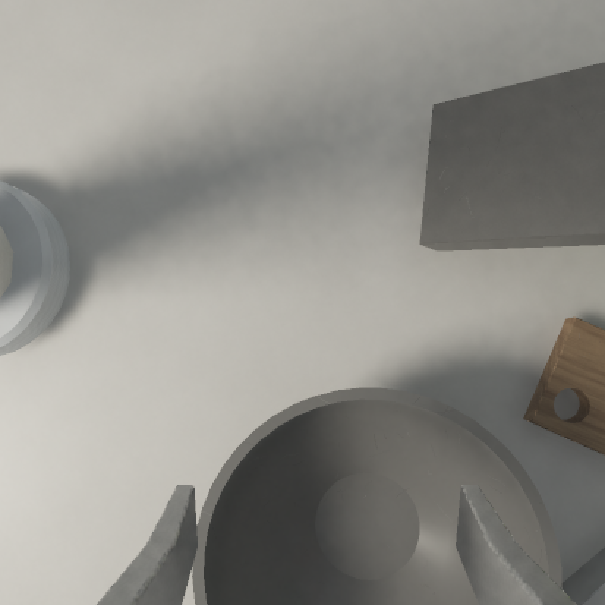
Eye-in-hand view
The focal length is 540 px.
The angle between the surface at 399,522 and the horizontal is 0°.
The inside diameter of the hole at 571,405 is 1.5 cm.
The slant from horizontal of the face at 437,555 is 34°.
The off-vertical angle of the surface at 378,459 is 56°.
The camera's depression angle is 83°.
